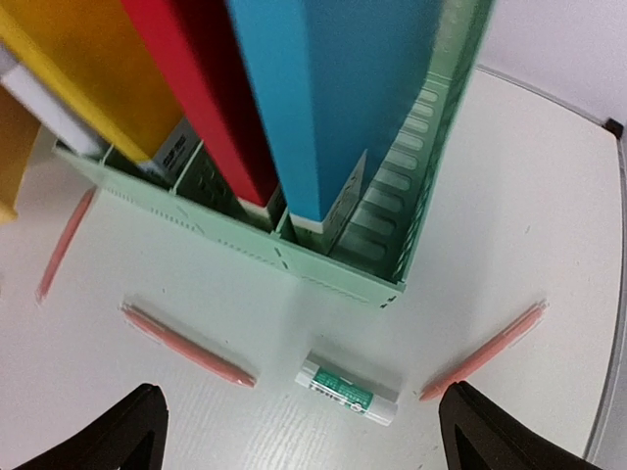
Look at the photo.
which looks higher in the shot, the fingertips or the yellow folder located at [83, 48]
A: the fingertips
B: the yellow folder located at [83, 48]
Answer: B
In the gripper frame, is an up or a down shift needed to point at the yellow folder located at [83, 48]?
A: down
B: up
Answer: B
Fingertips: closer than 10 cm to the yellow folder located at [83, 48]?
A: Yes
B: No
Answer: B
